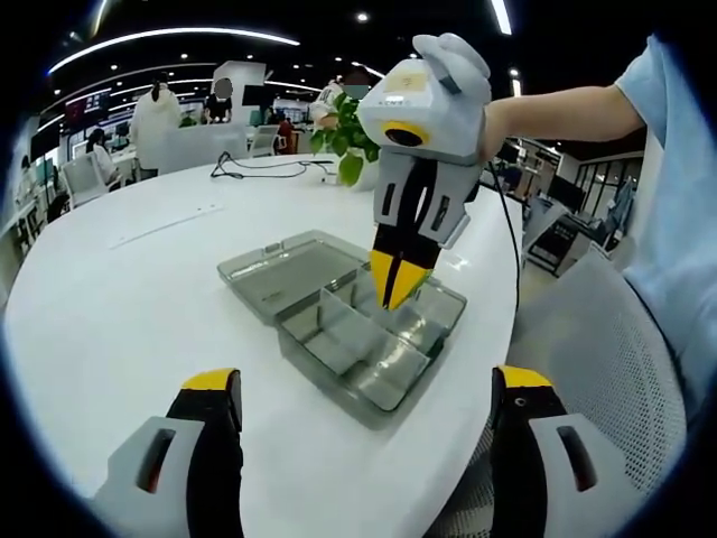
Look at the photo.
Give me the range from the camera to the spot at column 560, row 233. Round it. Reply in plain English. Close to 84 in.
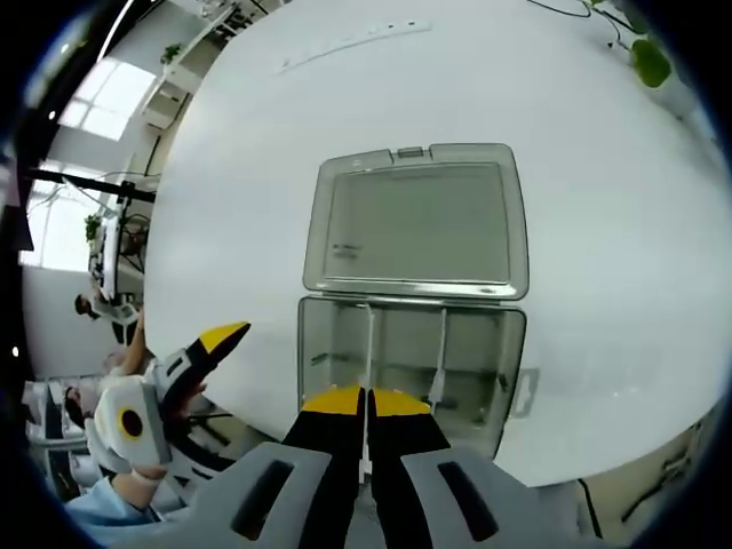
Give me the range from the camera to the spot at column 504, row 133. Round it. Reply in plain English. Close to 6 in.
